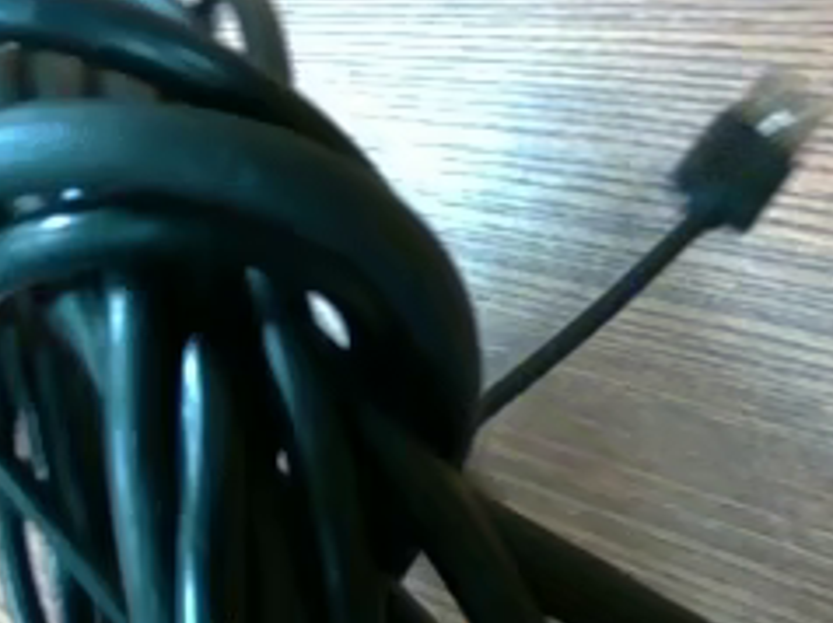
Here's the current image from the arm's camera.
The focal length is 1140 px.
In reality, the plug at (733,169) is 1.6 centimeters wide.
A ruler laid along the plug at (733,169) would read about 3.1 centimeters.
